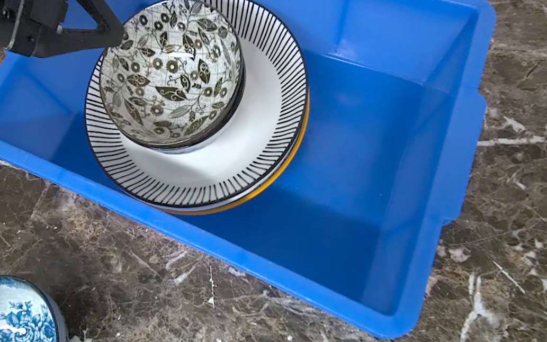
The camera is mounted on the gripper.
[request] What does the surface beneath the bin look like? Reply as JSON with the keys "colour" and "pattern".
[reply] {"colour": "brown-grey", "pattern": "marbled with white veins"}
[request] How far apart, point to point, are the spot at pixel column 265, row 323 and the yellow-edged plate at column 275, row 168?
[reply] Approx. 5.0in.
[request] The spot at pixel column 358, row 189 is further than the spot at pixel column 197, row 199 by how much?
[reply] Approx. 2.3in.
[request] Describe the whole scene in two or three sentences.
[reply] A blue plastic bin sits on a dark marbled surface, holding a stack of dishes with a leaf-patterned bowl on top of plates, one of which has a black-striped rim. Part of a black gripper shows at the top left. At the bottom left corner, a piece of blue-and-white patterned crockery is partly in view outside the bin.
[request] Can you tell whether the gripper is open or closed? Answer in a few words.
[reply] No, too little is visible
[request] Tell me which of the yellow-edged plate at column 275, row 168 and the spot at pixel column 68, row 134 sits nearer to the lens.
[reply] The yellow-edged plate at column 275, row 168.
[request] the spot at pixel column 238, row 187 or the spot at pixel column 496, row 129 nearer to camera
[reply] The spot at pixel column 238, row 187.
